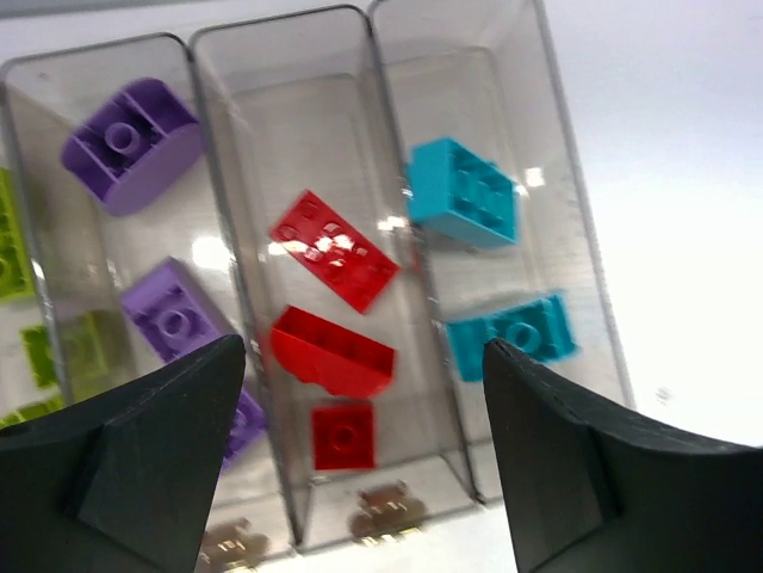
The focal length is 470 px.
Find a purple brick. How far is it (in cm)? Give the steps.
Pixel: (173, 313)
Edge pixels: (146, 338), (204, 292)
Apparent span = sqrt((204 - 146)**2 + (338 - 292)**2) = 74 px
True span ~ 3.5 cm
Distance = focal length * true span / apparent span = 470 * 3.5 / 74 = 22.2 cm
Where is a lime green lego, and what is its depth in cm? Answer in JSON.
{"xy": [17, 285], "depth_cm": 22.5}
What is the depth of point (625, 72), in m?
0.267
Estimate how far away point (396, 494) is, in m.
0.223
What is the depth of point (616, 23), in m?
0.267
